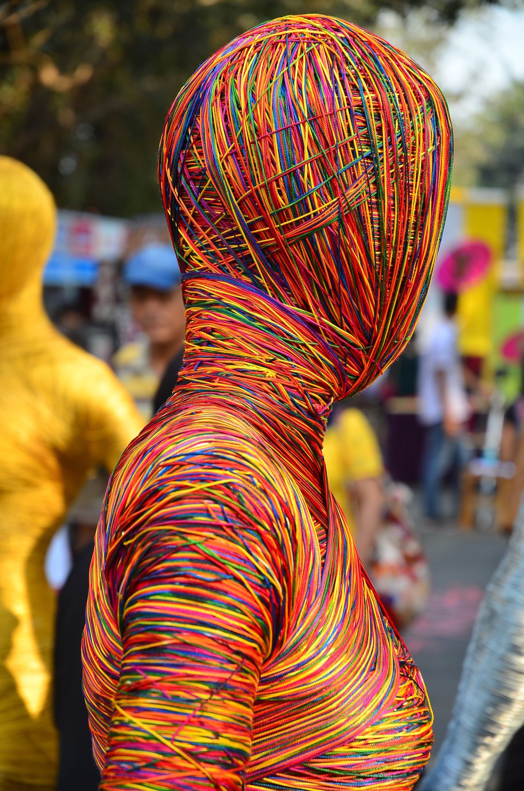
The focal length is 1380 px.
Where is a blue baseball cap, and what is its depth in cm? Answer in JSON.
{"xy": [153, 267], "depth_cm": 443.4}
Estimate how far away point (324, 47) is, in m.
2.277
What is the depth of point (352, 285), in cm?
228.4
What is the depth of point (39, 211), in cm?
368.3
